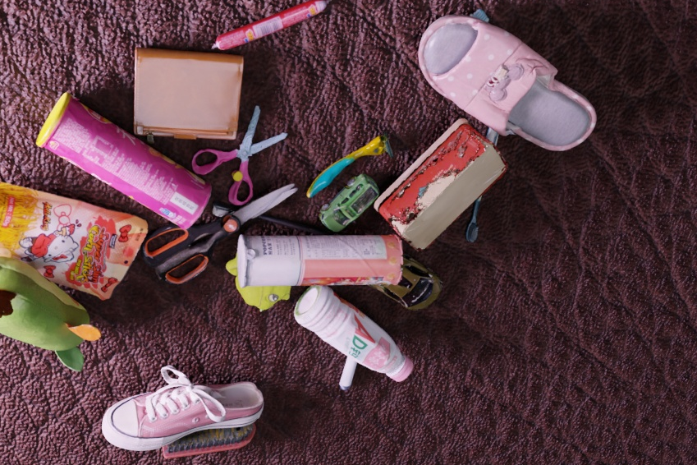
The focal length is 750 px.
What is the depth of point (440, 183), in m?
0.971
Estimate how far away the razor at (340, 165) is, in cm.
100.9
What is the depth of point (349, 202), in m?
1.016
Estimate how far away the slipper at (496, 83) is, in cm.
97.0
